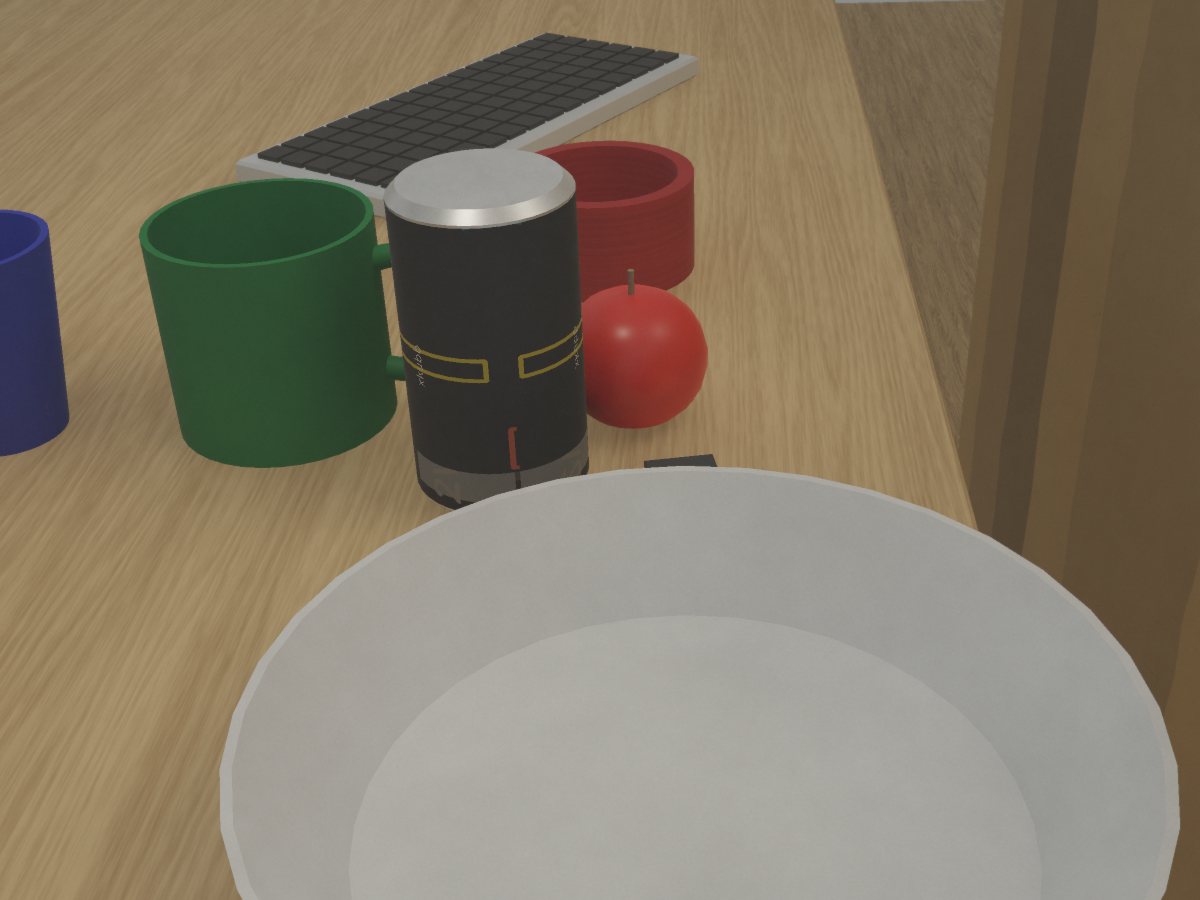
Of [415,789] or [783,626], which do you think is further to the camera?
[783,626]

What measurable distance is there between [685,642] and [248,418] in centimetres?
20.4

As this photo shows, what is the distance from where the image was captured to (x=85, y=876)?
0.397 meters

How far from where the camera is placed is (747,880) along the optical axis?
0.382 m

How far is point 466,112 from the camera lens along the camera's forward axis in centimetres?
89.0

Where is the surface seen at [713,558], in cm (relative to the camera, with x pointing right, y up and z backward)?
(3.7, -3.6, -47.7)

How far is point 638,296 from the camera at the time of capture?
569 mm

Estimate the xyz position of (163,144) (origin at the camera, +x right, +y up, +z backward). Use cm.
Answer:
(-27.3, 19.1, -91.2)

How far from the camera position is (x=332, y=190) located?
0.600m

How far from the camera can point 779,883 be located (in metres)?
0.381

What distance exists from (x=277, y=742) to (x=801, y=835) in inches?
5.64

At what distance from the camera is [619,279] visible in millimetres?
687

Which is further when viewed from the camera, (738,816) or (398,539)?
(398,539)

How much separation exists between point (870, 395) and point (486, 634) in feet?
0.732

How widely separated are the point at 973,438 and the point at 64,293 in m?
1.152

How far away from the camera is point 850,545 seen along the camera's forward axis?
18.27 inches

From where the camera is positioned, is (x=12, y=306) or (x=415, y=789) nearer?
(x=415, y=789)
